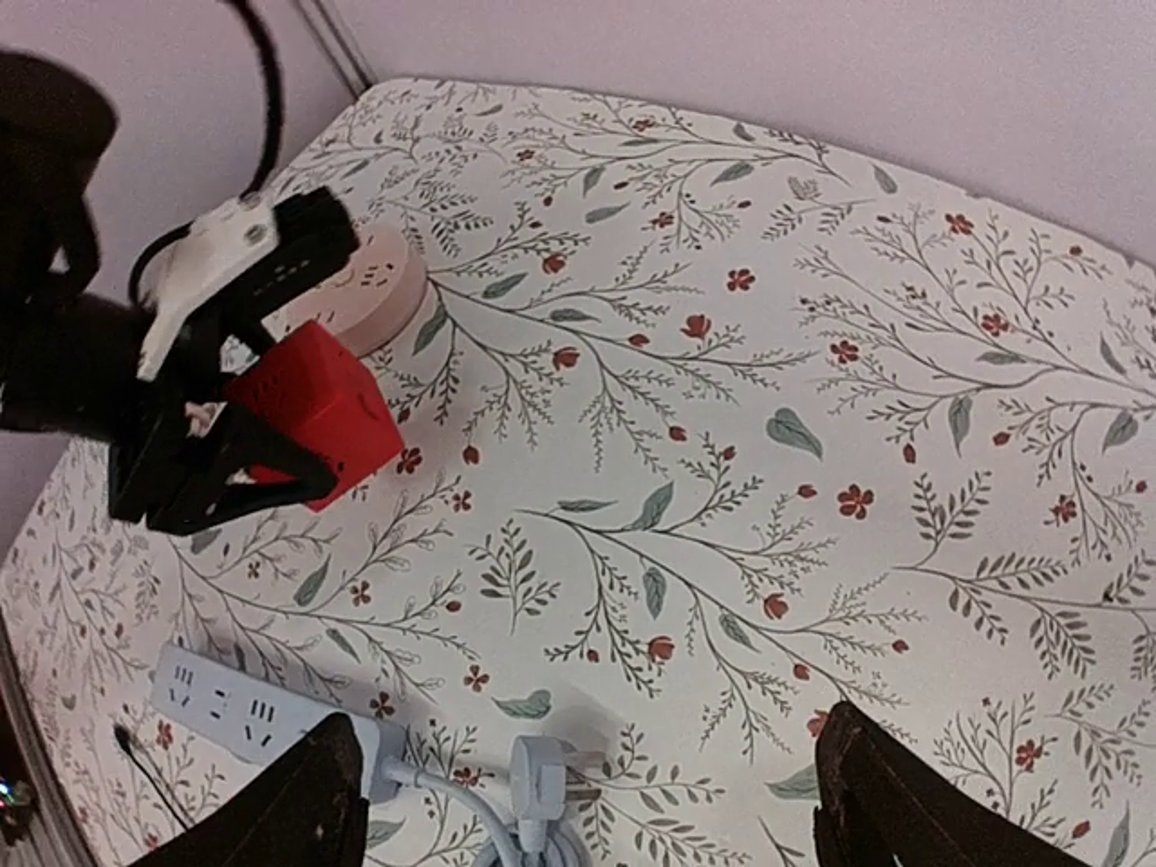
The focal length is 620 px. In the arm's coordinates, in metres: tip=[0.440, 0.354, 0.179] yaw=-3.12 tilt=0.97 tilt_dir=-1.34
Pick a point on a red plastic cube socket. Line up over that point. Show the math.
Red plastic cube socket: pixel (307, 387)
Going straight down, the gripper lands at: (700, 739)
Gap right in the picture: about -0.141 m
Gap up in the picture: about 0.139 m
Picture right, in the arm's axes = (cos(yaw), sin(yaw)) = (cos(-3.12), sin(-3.12)) = (-1.000, -0.022)
Picture up, in the arm's axes = (-sin(yaw), cos(yaw)) = (0.022, -1.000)
Move = gap right * picture right + gap up * picture up = -0.141 * (-1.000, -0.022) + 0.139 * (0.022, -1.000) = (0.144, -0.136) m
Target = tip + move = (0.440, 0.354) + (0.144, -0.136) = (0.584, 0.218) m
Length of the move = sqrt(0.144^2 + (-0.136)^2) = 0.198 m
Lined up before moving (within 0.02 m)? 0.198 >= 0.02, so no
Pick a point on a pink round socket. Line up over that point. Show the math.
Pink round socket: pixel (371, 298)
Going straight down, the gripper lands at: (700, 739)
Gap right in the picture: about -0.176 m
Gap up in the picture: about 0.255 m
Picture right, in the arm's axes = (cos(yaw), sin(yaw)) = (cos(-3.12), sin(-3.12)) = (-1.000, -0.022)
Picture up, in the arm's axes = (-sin(yaw), cos(yaw)) = (0.022, -1.000)
Move = gap right * picture right + gap up * picture up = -0.176 * (-1.000, -0.022) + 0.255 * (0.022, -1.000) = (0.182, -0.251) m
Target = tip + move = (0.440, 0.354) + (0.182, -0.251) = (0.622, 0.103) m
Length of the move = sqrt(0.182^2 + (-0.251)^2) = 0.310 m
Lined up before moving (within 0.02 m)? 0.310 >= 0.02, so no
